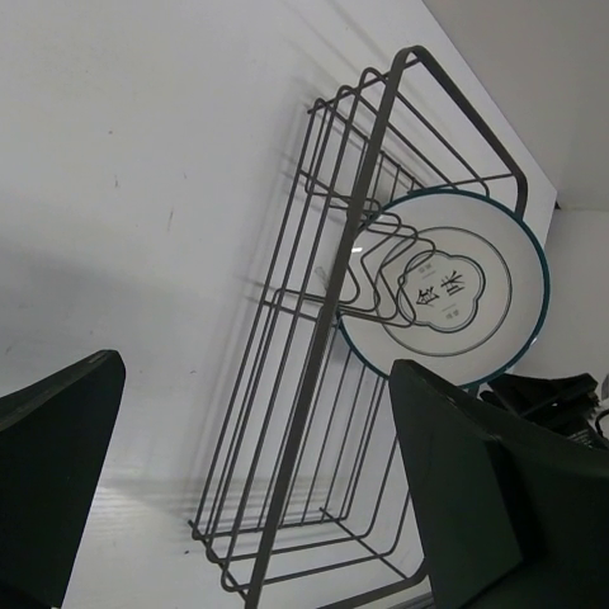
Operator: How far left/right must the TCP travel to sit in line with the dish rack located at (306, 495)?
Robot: 0.038 m right or so.
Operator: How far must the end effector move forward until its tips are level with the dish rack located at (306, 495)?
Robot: It's 0.092 m.
